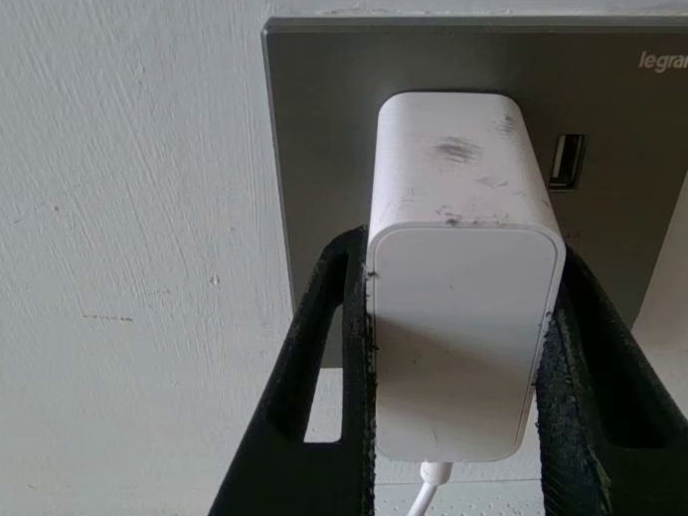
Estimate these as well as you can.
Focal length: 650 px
In a y-up frame laid over the photo, is the y component of the offset vector from the wall socket located at (609,78) toward the white adapter located at (463,261) positive or negative? Return JSON. -> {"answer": "negative"}
Cropping away the lower part of the picture bit by bit, which of the wall socket located at (609,78) or the white adapter located at (463,261) is the last to remain? Return JSON. -> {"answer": "the wall socket"}
Which horizontal direction in the image must a gripper holding the white adapter located at (463,261) go to deliver it to the wall socket located at (609,78), right or left? Return JSON. -> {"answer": "right"}
For a narrow frame that holds only half the photo, right or left, which half should go in so the wall socket located at (609,78) is included? Return JSON. -> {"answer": "right"}
Does the white adapter located at (463,261) fall inside the left half of the frame? Return JSON. -> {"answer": "no"}
